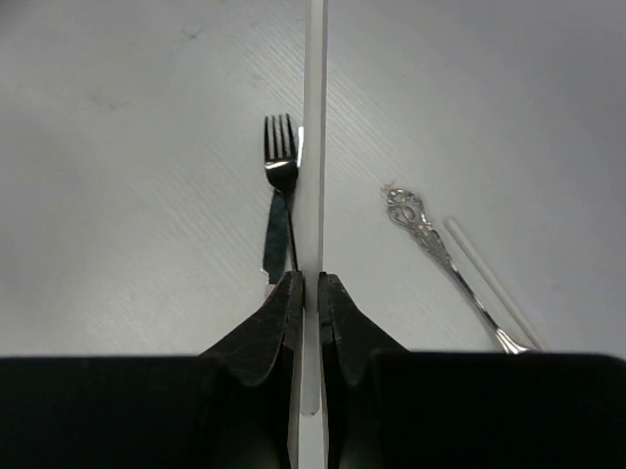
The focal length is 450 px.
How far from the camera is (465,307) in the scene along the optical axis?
33.0 centimetres

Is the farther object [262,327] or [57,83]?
[57,83]

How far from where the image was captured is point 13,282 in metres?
0.34

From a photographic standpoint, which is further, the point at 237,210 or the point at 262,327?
the point at 237,210

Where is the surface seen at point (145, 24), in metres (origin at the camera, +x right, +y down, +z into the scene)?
(-0.129, -0.163, 0.337)

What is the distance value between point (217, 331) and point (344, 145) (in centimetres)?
16.8

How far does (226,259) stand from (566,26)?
0.31 metres

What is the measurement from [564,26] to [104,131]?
356 mm

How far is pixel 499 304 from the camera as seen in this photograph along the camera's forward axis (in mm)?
330

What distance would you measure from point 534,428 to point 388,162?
311mm

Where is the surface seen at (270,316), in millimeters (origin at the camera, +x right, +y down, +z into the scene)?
(-10, 19, 103)

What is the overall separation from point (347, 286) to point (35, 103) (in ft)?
0.92

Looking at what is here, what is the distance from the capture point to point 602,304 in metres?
0.33

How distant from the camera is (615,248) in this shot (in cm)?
32.6

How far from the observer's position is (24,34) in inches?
13.40

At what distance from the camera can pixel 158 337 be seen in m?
0.34

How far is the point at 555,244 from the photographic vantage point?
32.8cm

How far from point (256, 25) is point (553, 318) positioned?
1.022 ft

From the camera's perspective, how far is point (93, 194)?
33.9 centimetres

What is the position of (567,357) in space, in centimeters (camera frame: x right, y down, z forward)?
(2.0, 0.9, 3.5)

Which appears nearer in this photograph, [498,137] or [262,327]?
[262,327]
